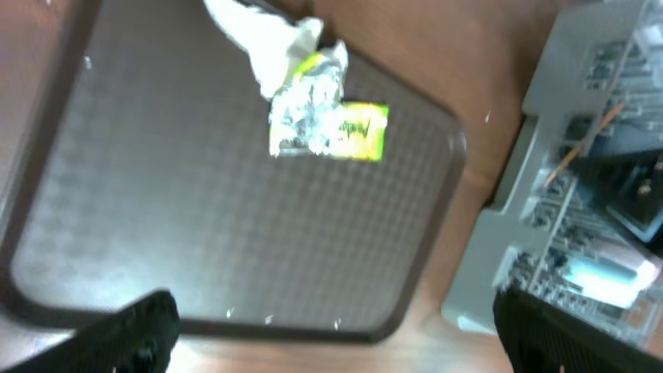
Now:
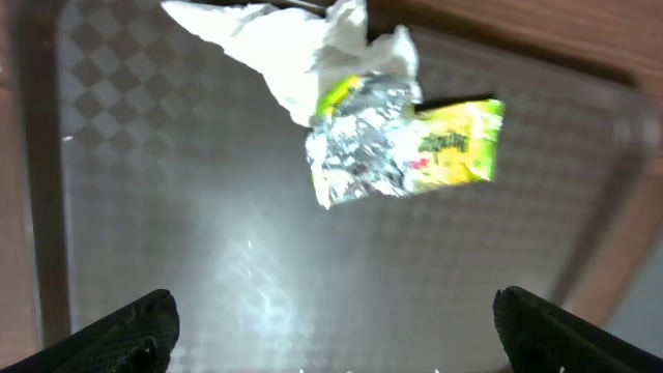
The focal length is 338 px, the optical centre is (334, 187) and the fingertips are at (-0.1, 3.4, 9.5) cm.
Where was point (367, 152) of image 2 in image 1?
[309, 119]
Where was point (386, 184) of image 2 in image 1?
[318, 146]
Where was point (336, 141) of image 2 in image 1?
[292, 105]
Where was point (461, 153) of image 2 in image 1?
[363, 138]
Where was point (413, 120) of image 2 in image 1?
[339, 105]
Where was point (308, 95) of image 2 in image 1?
[278, 72]
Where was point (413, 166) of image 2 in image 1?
[335, 138]
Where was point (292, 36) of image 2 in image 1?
[275, 31]
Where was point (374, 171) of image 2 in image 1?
[312, 134]
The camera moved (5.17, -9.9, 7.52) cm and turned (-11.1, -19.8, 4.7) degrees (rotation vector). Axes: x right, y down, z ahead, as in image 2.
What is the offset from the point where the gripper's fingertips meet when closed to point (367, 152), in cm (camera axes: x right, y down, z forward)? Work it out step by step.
Match in image 1: (309, 119)
Lens distortion: small
Corrected for the turn = (309, 119) rotated by (11.1, 19.8, -4.7) degrees = (421, 40)
Disparity in y = 40 - 152 = -112 px
Pixels from centre = 40 - 187 = -147 px
Depth = (focal length * move down - pixels from centre * move ahead) / disparity = (338 * (-9.9) - (-147) * 7.52) / (-112) = (-3346.2 - (-1105.44)) / (-112) = -2240.76 / (-112) = 20.0 cm
Right of the camera = (x - centre x) * depth / focal length = (367 - 334) * 20.0 / 338 = 2.0 cm
Down from the camera = (y - centre y) * depth / focal length = (152 - 187) * 20.0 / 338 = -2.1 cm
Offset = (right, down, depth) - fingertips = (2.0, -2.1, 20.0) - (-0.1, 3.4, 9.5) = (2.1, -5.5, 10.5) cm
Would the fingertips close on that exact spot? no
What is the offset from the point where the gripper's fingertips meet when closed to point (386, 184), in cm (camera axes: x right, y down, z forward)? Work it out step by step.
Match in image 1: (318, 146)
Lens distortion: small
Corrected for the turn = (318, 146) rotated by (11.1, 19.8, -4.7) degrees = (434, 70)
Disparity in y = 70 - 184 = -114 px
Pixels from centre = 70 - 187 = -117 px
Depth = (focal length * move down - pixels from centre * move ahead) / disparity = (338 * (-9.9) - (-117) * 7.52) / (-114) = (-3346.2 - (-879.84)) / (-114) = -2466.36 / (-114) = 21.6 cm
Right of the camera = (x - centre x) * depth / focal length = (386 - 334) * 21.6 / 338 = 3.3 cm
Down from the camera = (y - centre y) * depth / focal length = (184 - 187) * 21.6 / 338 = -0.2 cm
Offset = (right, down, depth) - fingertips = (3.3, -0.2, 21.6) - (-0.1, 3.4, 9.5) = (3.4, -3.6, 12.1) cm
Would the fingertips close on that exact spot? no
